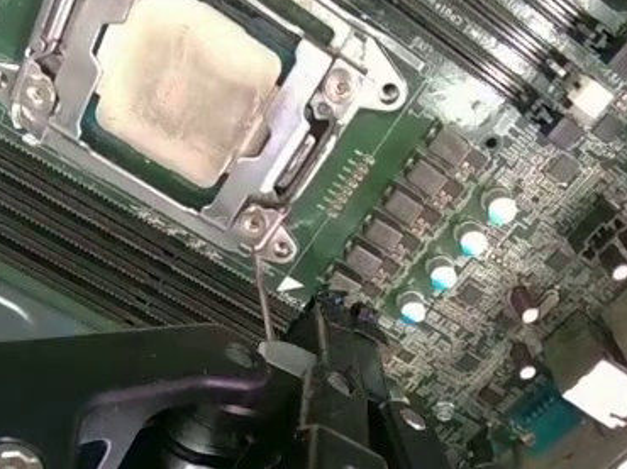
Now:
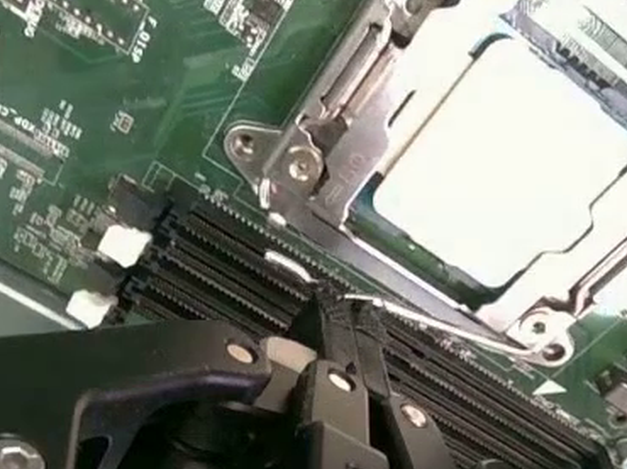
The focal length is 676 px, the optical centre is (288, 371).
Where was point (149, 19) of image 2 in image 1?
out of view
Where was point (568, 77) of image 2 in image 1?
[218, 8]
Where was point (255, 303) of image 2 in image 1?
[34, 216]
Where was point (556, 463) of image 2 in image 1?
hidden
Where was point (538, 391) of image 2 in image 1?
[281, 288]
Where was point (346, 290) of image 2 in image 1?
[105, 202]
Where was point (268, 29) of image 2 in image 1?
out of view
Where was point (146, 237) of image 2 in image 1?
out of view
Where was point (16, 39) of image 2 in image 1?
out of view
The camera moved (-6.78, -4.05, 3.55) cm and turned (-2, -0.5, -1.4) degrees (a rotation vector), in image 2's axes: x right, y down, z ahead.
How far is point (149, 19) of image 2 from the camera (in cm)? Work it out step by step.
In image 1: out of view, so can't triangulate
Depth ≈ 13.6 cm
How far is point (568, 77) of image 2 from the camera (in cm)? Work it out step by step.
In image 1: (218, 8)
Lens distortion: small
With the camera's turn undone = (218, 8) rotated by (2, 0.5, 1.4) degrees = (232, -24)
Disparity in x = 232 - 568 = -336 px
Pixels from centre = 232 - 288 = -56 px
Depth = (focal length · move right - pixels from centre · move ahead) / disparity = (676 · (-6.78) - (-56) · 3.55) / (-336) = (-4583.28 - (-198.8)) / (-336) = -4384.48 / (-336) = 13.0 cm
